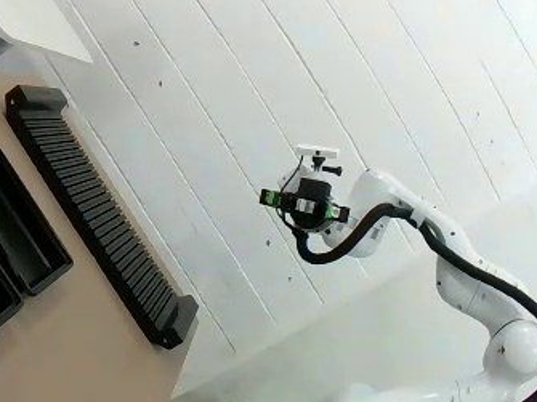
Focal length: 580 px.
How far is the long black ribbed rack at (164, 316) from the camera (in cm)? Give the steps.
True span ≈ 47.0 cm
Opposite edges: (21, 87), (183, 339)
Span in the image = √((183 − 21)² + (339 − 87)²) = 300 px
Distance from the camera = focal length × true span ÷ span in the image = 580 × 47.0 ÷ 300 = 90.9 cm
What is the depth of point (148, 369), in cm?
83.7
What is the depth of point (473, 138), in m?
1.80
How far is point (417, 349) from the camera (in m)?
1.94
